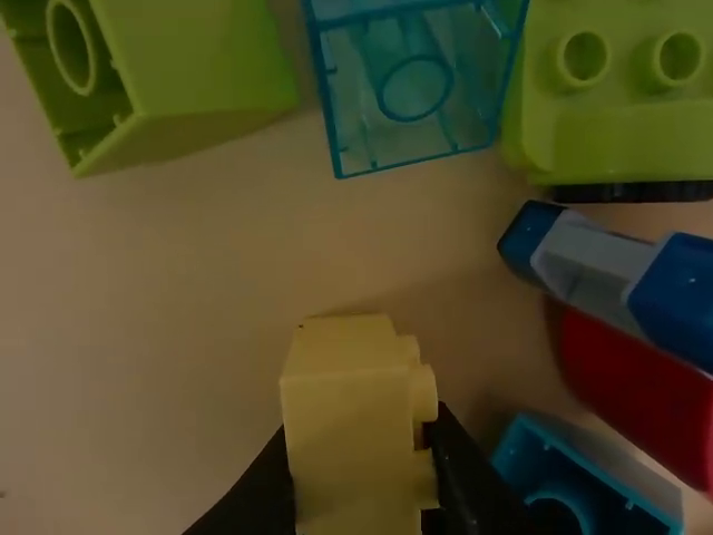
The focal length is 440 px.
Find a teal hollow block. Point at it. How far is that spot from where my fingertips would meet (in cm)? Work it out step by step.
Where the fingertips would meet: pixel (368, 429), depth ≈ 9.5 cm
Teal hollow block: pixel (427, 106), depth ≈ 7.9 cm
Forward = object depth - fingertip depth = 7.9 - 9.5 = -1.6 cm
Right of the fingertips ≈ 1.1 cm
Down from the fingertips ≈ -6.5 cm
Distance = sqrt(forward^2 + right^2 + down^2) = sqrt((-1.6)^2 + 1.1^2 + (-6.5)^2) = 6.8 cm
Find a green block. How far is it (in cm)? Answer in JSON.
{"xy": [142, 80], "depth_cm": 5.6}
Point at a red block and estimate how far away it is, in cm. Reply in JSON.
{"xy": [657, 400], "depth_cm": 7.3}
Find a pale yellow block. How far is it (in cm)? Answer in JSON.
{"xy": [358, 389], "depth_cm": 6.5}
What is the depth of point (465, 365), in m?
0.10
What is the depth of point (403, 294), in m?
0.10
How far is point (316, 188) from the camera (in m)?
0.09
